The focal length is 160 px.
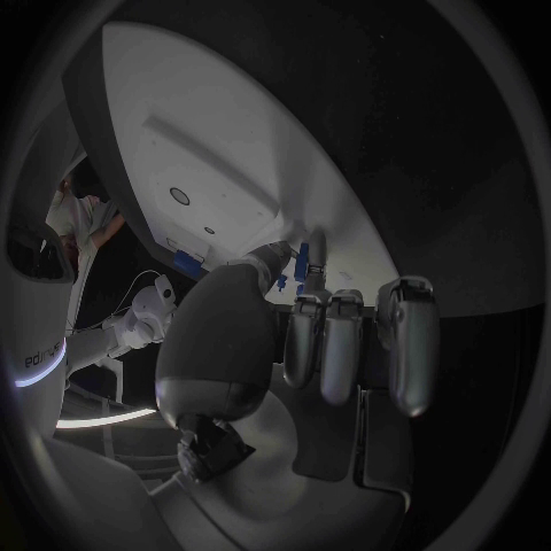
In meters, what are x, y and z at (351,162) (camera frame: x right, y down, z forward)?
(0.044, -0.054, 0.077)

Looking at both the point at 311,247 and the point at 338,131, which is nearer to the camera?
the point at 338,131

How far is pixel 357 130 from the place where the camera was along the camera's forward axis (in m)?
0.060

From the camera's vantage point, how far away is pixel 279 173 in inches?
3.71

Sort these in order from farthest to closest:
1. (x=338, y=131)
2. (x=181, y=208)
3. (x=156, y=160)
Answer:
(x=181, y=208)
(x=156, y=160)
(x=338, y=131)

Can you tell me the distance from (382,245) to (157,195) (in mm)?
231

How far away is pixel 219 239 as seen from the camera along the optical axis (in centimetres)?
18.2

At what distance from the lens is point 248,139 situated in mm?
77

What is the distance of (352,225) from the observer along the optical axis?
0.113 meters

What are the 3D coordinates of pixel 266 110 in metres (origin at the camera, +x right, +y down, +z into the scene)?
(-0.005, -0.067, 0.062)

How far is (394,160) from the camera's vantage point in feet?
0.208

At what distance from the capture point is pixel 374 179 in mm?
79

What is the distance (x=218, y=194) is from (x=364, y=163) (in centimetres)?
10.5

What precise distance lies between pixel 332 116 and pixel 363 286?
0.586 ft

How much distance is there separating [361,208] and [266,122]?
0.077 meters

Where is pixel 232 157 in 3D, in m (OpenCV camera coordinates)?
(-0.030, -0.064, 0.090)

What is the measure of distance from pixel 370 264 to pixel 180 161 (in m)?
0.188

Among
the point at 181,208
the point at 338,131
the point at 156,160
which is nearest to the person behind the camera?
the point at 338,131

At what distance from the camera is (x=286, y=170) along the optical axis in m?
0.091

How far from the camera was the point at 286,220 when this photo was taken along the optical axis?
0.133 metres

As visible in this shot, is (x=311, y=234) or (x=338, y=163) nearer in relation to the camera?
(x=338, y=163)

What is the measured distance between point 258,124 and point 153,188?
131 millimetres
